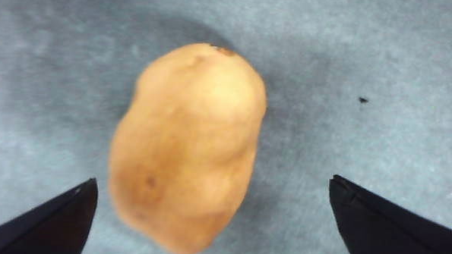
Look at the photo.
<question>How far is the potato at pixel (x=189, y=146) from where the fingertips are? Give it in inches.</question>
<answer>About 0.7 inches from the potato at pixel (x=189, y=146).</answer>
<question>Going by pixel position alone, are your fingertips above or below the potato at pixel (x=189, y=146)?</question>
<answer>The fingertips appear below the potato at pixel (x=189, y=146) in the 2D image.</answer>
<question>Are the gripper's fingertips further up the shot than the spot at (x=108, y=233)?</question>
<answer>Yes.</answer>
